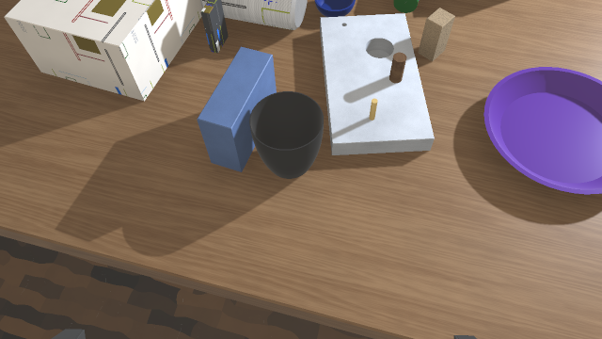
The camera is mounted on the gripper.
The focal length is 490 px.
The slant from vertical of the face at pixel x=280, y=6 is 28°.
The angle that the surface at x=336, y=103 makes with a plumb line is 90°.
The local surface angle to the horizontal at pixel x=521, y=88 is 42°.
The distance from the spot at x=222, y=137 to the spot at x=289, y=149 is 82 mm.
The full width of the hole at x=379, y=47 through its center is 33 mm.
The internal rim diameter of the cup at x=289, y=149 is 68 mm.
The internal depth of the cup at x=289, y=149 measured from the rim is 63 mm.
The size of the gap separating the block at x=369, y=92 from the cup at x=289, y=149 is 15 mm.
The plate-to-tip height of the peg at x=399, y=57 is 33 mm.
